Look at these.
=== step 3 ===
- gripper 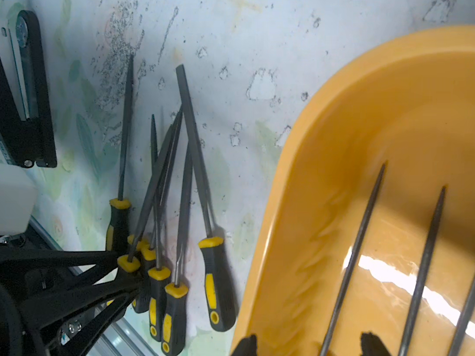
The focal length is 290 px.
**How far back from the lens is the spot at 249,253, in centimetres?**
20 centimetres

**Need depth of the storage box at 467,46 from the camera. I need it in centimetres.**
6 centimetres

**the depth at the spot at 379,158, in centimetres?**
13 centimetres

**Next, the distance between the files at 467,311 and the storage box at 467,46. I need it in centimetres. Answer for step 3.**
11 centimetres

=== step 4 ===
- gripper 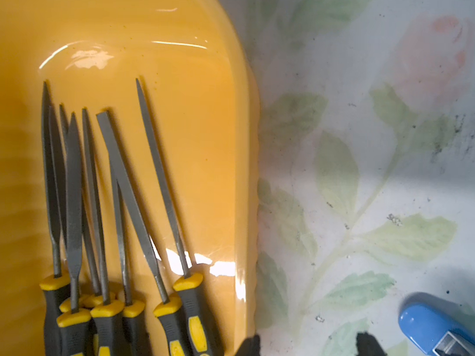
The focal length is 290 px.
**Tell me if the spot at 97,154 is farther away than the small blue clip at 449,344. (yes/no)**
Yes

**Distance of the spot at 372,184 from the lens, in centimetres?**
16 centimetres

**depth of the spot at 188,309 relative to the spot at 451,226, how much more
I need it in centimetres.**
4 centimetres

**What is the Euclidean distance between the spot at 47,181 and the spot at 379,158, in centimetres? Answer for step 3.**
40 centimetres

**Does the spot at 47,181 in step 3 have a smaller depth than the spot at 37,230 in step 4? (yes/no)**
No

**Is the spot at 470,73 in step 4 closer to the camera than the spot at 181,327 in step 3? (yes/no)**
Yes

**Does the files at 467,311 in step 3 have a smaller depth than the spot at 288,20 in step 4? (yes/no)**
Yes

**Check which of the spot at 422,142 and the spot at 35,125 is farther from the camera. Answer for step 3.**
The spot at 35,125

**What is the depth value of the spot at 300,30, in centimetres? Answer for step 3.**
16 centimetres

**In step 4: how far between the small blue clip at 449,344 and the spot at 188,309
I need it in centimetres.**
16 centimetres

